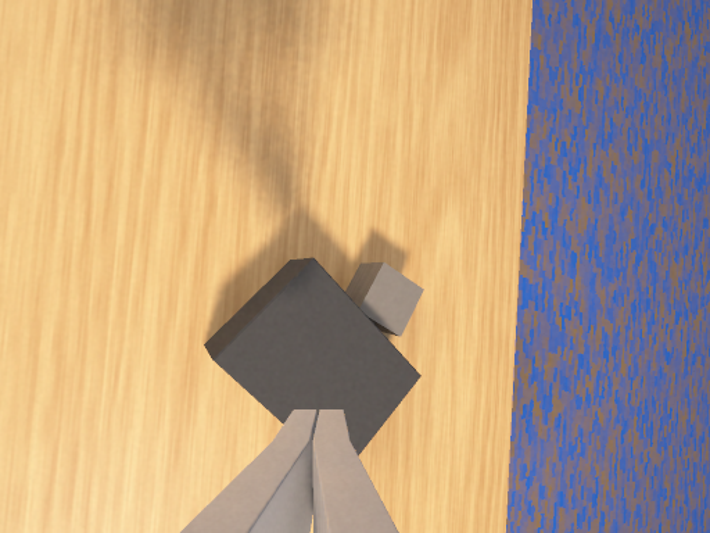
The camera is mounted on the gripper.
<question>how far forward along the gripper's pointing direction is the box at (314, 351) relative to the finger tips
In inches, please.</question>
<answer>3.1 in forward.</answer>
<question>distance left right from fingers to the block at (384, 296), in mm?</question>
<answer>Something like 27 mm right.</answer>
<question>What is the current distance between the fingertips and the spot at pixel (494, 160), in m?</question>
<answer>roughly 0.244 m</answer>
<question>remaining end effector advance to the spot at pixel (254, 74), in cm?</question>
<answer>11.2 cm ahead.</answer>
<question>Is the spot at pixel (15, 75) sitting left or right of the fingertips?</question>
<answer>Should be left.</answer>
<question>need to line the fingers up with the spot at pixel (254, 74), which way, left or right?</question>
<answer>Should be left.</answer>
